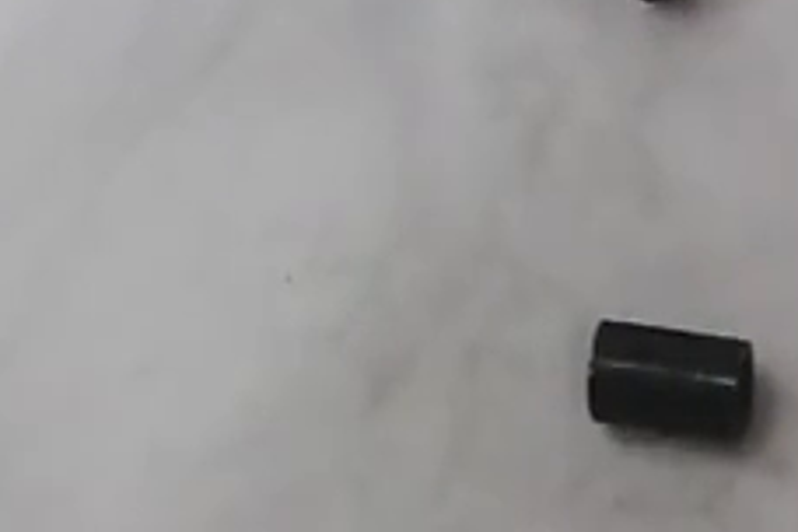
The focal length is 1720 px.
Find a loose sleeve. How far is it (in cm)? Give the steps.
Pixel: (673, 383)
Edges: (590, 371), (753, 395)
Size in the image = √((753 - 590)² + (395 - 371)²) = 165 px
True size ≈ 3.0 cm
Depth = focal length · true size / size in the image = 1720 · 3.0 / 165 = 31.3 cm
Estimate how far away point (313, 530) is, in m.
0.349
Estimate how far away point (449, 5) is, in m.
0.366
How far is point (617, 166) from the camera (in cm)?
34.7
